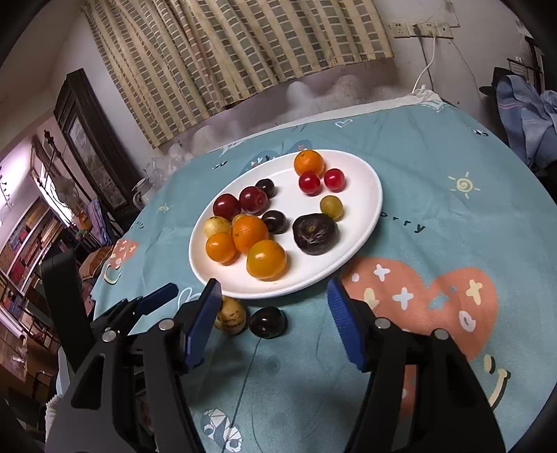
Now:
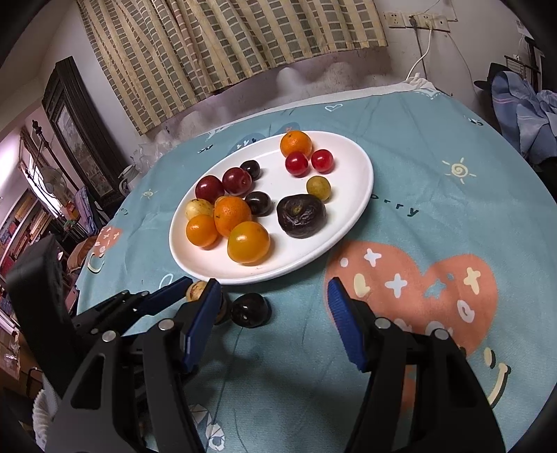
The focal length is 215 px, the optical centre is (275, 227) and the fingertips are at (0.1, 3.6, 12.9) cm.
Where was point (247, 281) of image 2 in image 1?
[265, 295]
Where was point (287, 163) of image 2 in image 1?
[300, 182]
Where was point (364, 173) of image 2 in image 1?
[374, 190]
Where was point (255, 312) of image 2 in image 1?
[273, 324]
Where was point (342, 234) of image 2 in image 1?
[354, 251]
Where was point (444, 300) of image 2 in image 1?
[447, 311]
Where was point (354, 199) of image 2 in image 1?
[365, 217]
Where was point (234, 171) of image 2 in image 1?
[250, 190]
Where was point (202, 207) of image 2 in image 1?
[221, 225]
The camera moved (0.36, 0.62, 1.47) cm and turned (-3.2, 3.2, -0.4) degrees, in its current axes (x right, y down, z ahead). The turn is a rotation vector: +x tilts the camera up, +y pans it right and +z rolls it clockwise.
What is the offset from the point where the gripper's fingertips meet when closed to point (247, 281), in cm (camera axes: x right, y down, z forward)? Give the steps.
Match in image 1: (265, 295)
Lens distortion: small
Without the rotation = (265, 295) rotated by (3.2, -3.2, 0.4) degrees = (253, 282)
Disparity in x = 253 − 247 = 6 px, too small to triangulate
Estimated depth ≈ 15.8 cm
Right of the camera = (x − centre x) × depth ÷ focal length = (247 − 275) × 15.8 ÷ 215 = -2.1 cm
Down from the camera = (y − centre y) × depth ÷ focal length = (281 − 227) × 15.8 ÷ 215 = 4.0 cm
Offset = (right, down, depth) − fingertips = (-2.1, 4.0, 15.8) − (0.1, 3.6, 12.9) = (-2.2, 0.4, 2.9) cm
Between the fingers? no
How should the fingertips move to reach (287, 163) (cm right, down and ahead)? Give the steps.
Match in image 1: (300, 182)
Lens distortion: small
Without the rotation = (300, 182) rotated by (3.2, -3.2, 0.4) degrees = (289, 170)
Disparity in y = 170 − 163 = 7 px, too small to triangulate
Estimated depth ≈ 26.7 cm
Right of the camera ≈ 1.5 cm
Down from the camera ≈ -8.1 cm
Offset = (right, down, depth) − fingertips = (1.5, -8.1, 26.7) − (0.1, 3.6, 12.9) = (1.4, -11.7, 13.8) cm
Between the fingers? no
